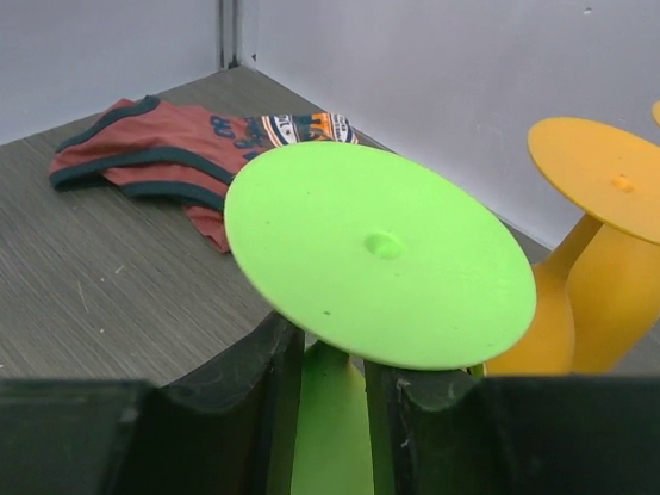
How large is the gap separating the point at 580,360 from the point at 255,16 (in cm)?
65.1

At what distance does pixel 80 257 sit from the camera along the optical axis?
1.445 feet

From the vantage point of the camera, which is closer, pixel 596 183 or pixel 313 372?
pixel 313 372

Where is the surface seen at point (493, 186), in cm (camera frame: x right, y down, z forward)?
(20.6, -7.6, 58.4)

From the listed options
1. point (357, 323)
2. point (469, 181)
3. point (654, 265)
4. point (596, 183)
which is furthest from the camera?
point (469, 181)

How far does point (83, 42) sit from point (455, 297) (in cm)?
66.4

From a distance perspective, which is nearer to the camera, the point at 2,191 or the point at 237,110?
the point at 2,191

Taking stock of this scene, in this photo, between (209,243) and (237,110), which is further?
(237,110)

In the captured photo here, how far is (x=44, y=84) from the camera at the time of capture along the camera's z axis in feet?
1.943

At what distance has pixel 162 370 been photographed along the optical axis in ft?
1.230

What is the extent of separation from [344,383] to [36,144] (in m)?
0.562

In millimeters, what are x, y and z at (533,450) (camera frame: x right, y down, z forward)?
(14, 14, 31)

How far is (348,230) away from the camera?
0.367ft

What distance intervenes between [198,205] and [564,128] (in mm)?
379

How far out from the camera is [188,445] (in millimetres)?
48

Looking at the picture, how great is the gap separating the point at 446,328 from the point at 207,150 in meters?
0.451

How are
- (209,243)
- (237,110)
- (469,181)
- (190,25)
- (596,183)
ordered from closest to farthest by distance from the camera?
(596,183) → (209,243) → (469,181) → (237,110) → (190,25)

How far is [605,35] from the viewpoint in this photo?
432 mm

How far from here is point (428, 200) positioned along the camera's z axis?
125 mm

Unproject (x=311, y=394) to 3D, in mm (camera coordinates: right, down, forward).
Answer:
(-5, 38, 122)

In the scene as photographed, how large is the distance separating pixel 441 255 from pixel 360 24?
569 millimetres

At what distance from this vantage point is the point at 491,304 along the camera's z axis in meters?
0.101

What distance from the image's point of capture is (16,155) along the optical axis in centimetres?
52.6
